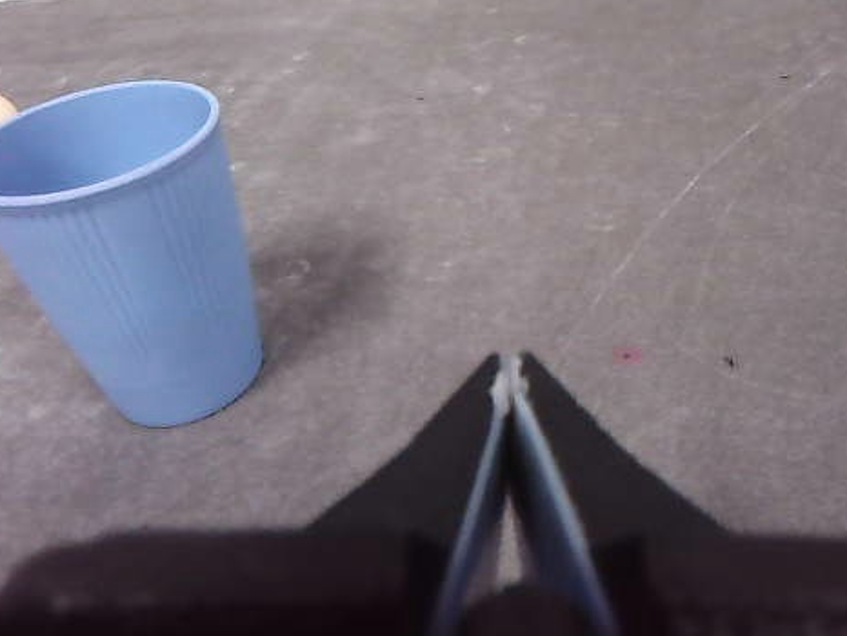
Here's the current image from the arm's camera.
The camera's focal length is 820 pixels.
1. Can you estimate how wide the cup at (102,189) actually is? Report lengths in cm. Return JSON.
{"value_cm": 7.0}
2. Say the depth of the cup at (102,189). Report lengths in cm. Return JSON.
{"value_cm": 23.3}
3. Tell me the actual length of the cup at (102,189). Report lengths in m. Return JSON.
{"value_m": 0.121}
